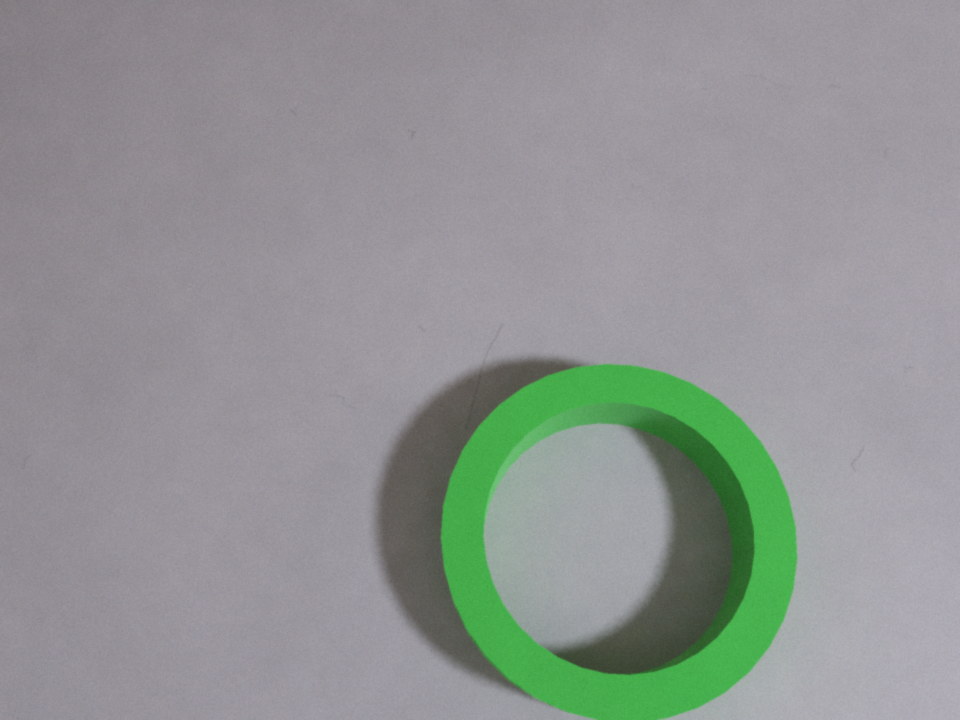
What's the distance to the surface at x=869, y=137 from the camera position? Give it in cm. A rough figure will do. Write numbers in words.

Thirty-three centimetres

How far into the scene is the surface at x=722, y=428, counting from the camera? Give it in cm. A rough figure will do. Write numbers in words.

Twenty-seven centimetres

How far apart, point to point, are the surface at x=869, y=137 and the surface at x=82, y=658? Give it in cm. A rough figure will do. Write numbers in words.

Thirty-one centimetres

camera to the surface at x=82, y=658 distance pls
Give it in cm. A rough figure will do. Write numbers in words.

Twenty-seven centimetres

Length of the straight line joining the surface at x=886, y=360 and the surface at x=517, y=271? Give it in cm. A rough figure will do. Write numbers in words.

Twelve centimetres

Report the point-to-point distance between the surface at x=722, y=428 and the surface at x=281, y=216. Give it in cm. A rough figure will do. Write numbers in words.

Sixteen centimetres

